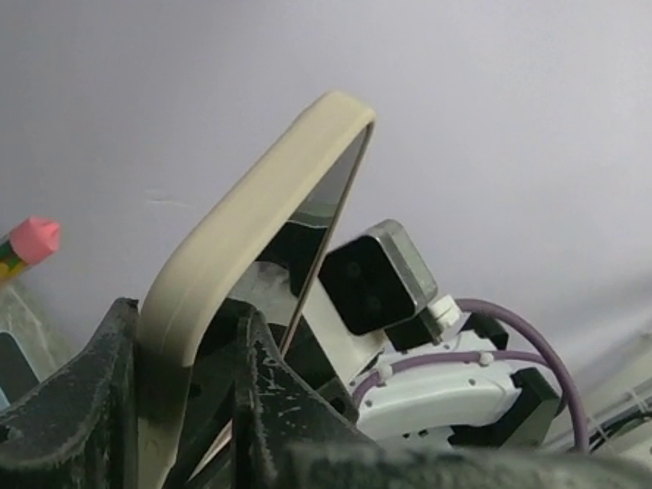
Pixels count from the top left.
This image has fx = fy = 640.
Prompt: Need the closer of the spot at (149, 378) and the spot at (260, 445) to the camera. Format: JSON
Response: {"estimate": "spot at (260, 445)"}

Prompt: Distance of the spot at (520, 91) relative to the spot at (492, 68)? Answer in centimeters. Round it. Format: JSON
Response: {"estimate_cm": 5}

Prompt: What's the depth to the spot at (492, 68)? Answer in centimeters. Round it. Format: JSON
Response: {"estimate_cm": 81}

